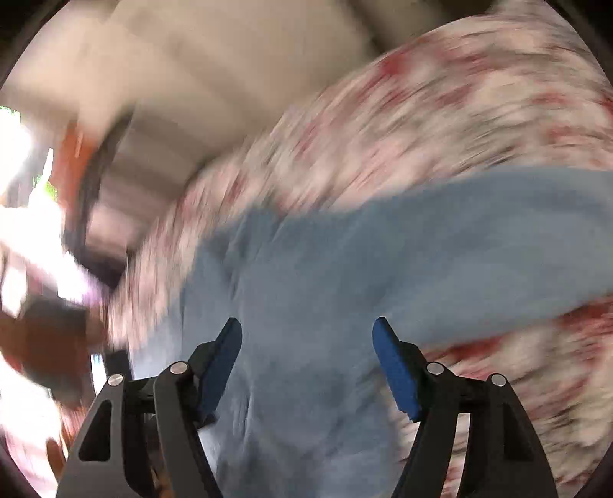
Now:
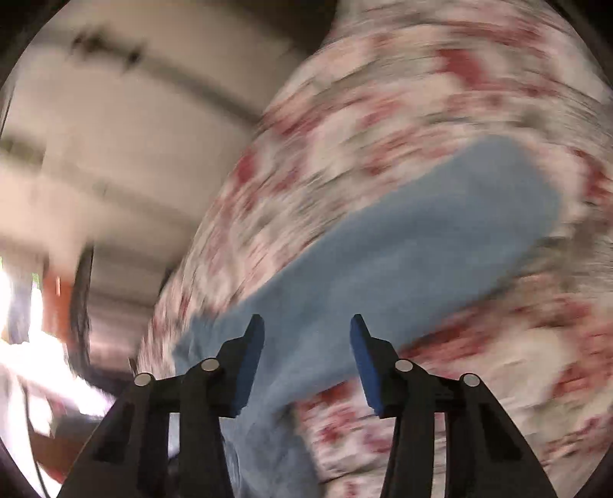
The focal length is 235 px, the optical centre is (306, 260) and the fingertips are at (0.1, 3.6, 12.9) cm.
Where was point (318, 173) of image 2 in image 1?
[487, 111]
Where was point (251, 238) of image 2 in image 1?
[381, 138]
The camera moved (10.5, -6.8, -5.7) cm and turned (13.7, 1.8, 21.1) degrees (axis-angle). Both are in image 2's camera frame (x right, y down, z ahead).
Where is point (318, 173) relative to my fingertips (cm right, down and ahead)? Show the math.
In image 1: (487, 111)
Lens distortion: too large to triangulate
Estimated depth: about 23.4 cm
Right of the camera: about 1.2 cm
Down from the camera: about -9.0 cm
Offset = (right, down, depth) - fingertips = (1.2, -9.0, 23.4) - (0.1, 3.6, 12.9) = (1.1, -12.6, 10.5) cm
Between the fingers? no
